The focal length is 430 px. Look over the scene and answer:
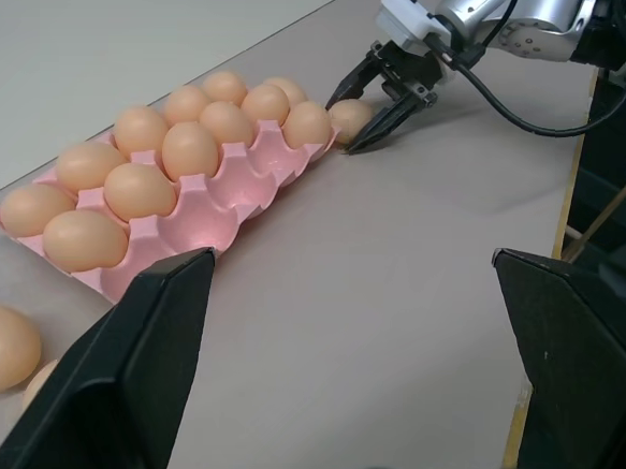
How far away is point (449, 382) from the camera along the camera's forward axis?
24.4 centimetres

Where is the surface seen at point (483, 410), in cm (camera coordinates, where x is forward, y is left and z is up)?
(23.4, -9.6, -9.9)

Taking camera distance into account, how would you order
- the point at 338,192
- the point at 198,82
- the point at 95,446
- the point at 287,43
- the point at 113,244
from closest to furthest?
the point at 95,446, the point at 113,244, the point at 338,192, the point at 198,82, the point at 287,43

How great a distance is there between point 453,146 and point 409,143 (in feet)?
0.14

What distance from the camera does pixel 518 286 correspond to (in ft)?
0.30

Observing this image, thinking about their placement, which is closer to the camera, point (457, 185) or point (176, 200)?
point (176, 200)

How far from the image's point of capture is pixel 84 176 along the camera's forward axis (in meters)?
0.27

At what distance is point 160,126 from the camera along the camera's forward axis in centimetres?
30.9

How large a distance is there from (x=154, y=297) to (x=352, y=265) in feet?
0.76

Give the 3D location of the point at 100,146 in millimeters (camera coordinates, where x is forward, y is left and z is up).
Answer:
(284, 143, 59)

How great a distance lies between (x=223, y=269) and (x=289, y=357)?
7.8cm

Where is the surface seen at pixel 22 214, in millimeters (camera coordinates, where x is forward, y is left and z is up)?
(242, 168, 12)

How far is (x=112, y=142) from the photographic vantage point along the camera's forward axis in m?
0.30

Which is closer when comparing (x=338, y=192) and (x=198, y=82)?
(x=338, y=192)

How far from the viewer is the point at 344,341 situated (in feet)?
0.84

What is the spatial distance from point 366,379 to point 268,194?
13.8 centimetres

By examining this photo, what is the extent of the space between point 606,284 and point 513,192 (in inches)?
12.68

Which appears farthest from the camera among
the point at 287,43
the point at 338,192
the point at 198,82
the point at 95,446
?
the point at 287,43

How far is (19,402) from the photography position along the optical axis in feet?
0.70

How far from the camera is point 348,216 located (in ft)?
1.08

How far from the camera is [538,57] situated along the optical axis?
0.36m

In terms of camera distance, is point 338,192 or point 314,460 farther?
point 338,192

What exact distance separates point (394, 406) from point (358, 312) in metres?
0.06
